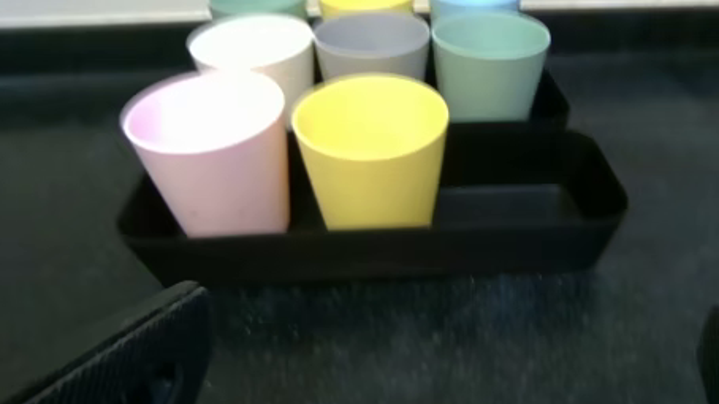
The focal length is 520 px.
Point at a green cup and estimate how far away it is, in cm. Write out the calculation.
Location: (491, 80)
Opposite edges: (436, 69), (543, 64)
Apparent size = sqrt((543 - 436)^2 + (69 - 64)^2) = 107 px
True size: about 6.7 cm
Depth = focal length * true size / apparent size = 520 * 6.7 / 107 = 32.6 cm
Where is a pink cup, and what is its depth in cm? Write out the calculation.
Location: (203, 124)
Opposite edges: (200, 74), (208, 234)
Apparent size = sqrt((208 - 200)^2 + (234 - 74)^2) = 160 px
True size: about 8.6 cm
Depth = focal length * true size / apparent size = 520 * 8.6 / 160 = 27.9 cm
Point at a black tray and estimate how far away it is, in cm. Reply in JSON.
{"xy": [532, 197], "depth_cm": 33.6}
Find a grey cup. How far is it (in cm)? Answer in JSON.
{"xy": [368, 40], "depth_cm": 35.7}
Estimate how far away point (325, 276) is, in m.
0.27
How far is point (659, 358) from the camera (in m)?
0.24
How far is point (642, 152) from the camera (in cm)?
38.5
